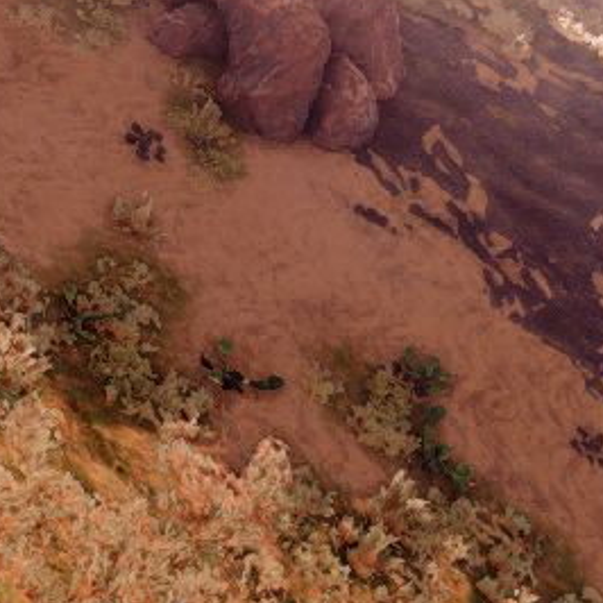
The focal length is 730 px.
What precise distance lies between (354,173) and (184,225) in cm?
361

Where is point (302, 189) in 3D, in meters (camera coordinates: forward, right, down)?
(10.34, -0.01, -1.66)

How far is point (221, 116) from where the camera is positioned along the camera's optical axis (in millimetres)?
10489

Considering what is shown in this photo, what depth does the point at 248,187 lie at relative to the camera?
9.75 metres

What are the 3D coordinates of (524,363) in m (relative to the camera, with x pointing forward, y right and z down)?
(10.43, 2.94, 0.74)

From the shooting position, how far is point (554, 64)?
48.1 feet

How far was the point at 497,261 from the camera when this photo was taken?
11.4 m

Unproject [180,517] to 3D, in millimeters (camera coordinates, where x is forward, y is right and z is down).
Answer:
(5069, -839, 1404)

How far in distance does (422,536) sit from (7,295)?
4.10m

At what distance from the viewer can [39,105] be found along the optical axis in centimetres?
847

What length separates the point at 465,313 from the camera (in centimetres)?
1041

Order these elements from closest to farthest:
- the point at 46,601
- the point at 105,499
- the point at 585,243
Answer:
the point at 46,601 → the point at 105,499 → the point at 585,243

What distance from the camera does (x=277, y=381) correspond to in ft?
21.7

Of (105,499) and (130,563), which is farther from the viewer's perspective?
(105,499)

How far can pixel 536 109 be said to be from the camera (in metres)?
13.4

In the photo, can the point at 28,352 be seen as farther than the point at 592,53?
No

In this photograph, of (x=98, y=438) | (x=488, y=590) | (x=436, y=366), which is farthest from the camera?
(x=436, y=366)

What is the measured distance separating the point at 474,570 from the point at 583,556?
1.91 metres

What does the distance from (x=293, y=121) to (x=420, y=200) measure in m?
2.34

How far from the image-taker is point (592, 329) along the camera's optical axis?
11.4 m

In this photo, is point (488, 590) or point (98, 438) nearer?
point (98, 438)

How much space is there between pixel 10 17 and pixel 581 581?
9.68m

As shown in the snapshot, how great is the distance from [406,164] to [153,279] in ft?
19.0
